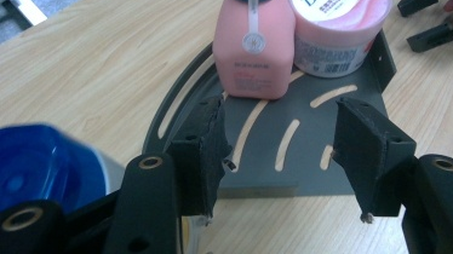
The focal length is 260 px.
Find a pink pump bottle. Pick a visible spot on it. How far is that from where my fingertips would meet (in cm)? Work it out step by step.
Where the fingertips would meet: at (280, 113), depth ~ 11.2 cm
Pink pump bottle: at (254, 41), depth ~ 20.1 cm
Ahead = object depth - fingertip depth = 20.1 - 11.2 = 8.9 cm
Right of the fingertips ~ -1.1 cm
Down from the fingertips ~ -5.3 cm
Straight-line distance = sqrt(ahead**2 + right**2 + down**2) = sqrt(8.9**2 + (-1.1)**2 + (-5.3)**2) = 10.4 cm
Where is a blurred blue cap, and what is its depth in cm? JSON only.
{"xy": [42, 168], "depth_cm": 7.5}
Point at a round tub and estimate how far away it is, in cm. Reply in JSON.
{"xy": [339, 18], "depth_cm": 23.4}
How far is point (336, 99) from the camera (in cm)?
27.4
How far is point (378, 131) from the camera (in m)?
0.081
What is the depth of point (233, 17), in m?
0.196
